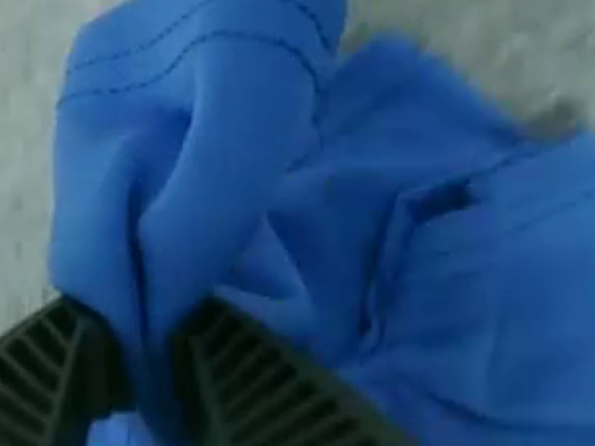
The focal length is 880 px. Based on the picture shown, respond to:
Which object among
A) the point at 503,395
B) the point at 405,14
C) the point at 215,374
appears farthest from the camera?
the point at 405,14

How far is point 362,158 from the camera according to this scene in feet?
0.89

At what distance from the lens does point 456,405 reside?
10.26 inches

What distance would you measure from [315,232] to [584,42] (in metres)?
0.12

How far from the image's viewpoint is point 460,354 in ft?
0.86

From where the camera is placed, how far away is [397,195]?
0.882ft

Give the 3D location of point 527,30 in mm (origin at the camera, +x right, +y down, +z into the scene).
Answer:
(78, -66, 308)

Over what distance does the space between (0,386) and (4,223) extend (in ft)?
0.71

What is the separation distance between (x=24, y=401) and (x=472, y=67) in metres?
0.24

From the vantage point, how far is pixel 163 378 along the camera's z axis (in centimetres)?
12.4

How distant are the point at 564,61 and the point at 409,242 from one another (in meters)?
0.09

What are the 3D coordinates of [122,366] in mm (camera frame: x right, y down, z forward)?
(-24, 20, 122)

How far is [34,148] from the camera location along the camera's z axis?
1.017ft

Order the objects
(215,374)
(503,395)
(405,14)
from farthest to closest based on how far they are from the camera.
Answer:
(405,14) > (503,395) > (215,374)

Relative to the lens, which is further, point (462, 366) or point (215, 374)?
point (462, 366)

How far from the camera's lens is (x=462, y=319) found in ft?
0.87

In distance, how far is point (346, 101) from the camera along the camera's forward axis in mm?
279

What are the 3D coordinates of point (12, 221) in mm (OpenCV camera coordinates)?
(-101, 0, 307)

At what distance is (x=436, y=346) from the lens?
263 mm

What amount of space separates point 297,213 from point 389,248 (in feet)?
0.10

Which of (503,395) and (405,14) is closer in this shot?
(503,395)
